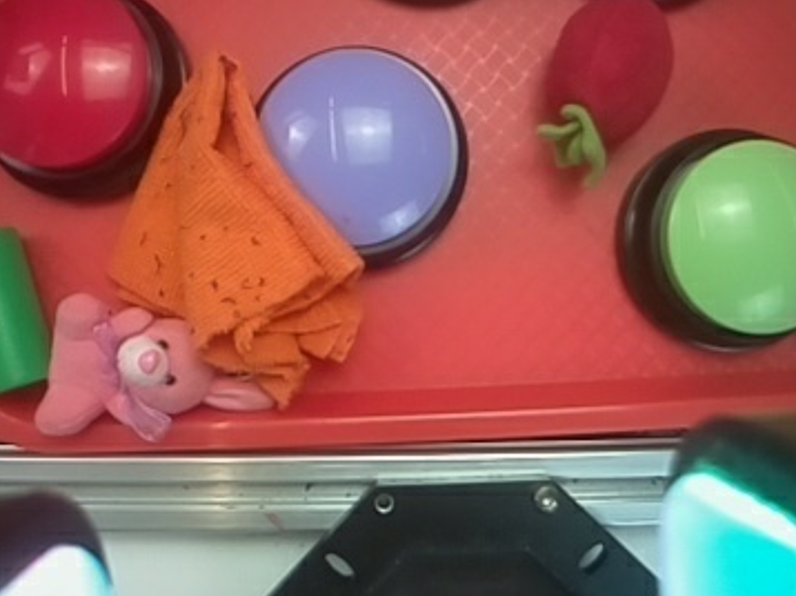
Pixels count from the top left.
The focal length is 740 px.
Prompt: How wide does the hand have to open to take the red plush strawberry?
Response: 4.3 centimeters

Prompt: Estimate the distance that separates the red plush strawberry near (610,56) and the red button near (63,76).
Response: 19.8 centimeters

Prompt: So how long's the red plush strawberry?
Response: 6.2 centimeters

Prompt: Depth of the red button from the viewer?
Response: 26.6 centimeters

